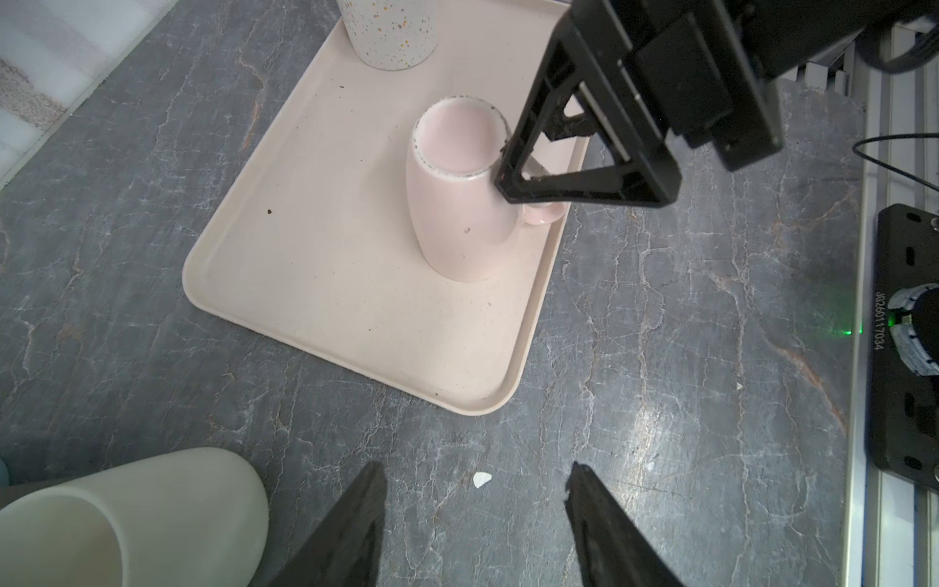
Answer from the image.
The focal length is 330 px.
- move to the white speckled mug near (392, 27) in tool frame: left 7.2 centimetres, up 15.1 centimetres, forward 29.3 centimetres
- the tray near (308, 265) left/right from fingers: left 13.5 centimetres
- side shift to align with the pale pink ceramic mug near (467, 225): left 0.5 centimetres
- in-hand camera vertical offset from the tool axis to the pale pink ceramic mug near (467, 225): up 3.2 centimetres
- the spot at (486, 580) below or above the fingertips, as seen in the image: below
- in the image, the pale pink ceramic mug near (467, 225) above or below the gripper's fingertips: above
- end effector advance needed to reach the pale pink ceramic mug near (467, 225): 13.1 centimetres
